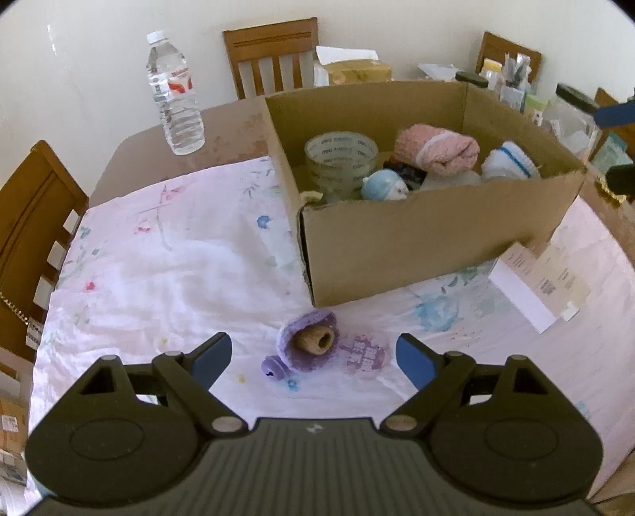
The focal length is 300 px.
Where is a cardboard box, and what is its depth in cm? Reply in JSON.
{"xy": [358, 248], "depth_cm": 18.8}
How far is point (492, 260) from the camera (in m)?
0.254
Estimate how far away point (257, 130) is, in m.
0.459
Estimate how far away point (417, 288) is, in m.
0.245
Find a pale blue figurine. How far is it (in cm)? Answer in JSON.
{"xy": [384, 185], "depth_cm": 26.8}
